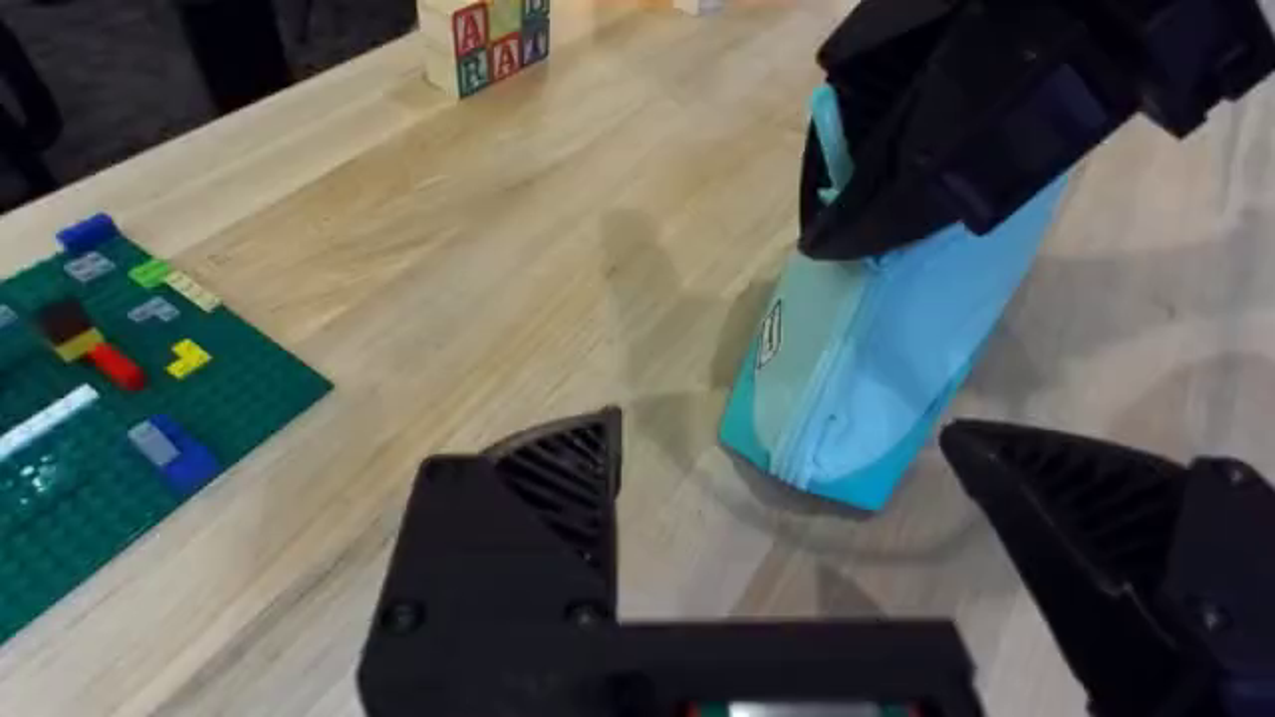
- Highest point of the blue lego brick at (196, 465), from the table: 0.7 in
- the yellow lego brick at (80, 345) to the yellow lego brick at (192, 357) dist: 1.6 in
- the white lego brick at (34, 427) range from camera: 11.3 in
